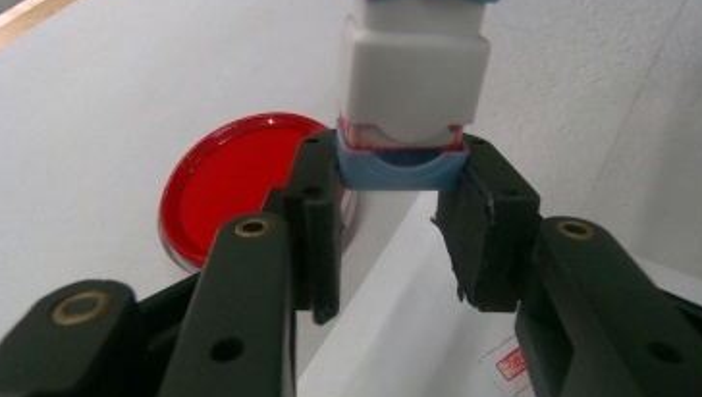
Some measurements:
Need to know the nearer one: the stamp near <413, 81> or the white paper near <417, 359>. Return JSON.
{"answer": "stamp"}

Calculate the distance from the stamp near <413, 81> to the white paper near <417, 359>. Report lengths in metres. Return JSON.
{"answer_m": 0.086}

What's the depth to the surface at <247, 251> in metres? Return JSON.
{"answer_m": 0.071}

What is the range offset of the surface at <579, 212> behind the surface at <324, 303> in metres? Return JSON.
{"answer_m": 0.061}

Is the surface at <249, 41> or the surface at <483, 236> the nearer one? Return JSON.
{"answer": "surface at <483, 236>"}

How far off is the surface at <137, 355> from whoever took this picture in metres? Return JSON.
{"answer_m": 0.061}

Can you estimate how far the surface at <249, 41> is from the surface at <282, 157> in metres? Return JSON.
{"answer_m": 0.116}

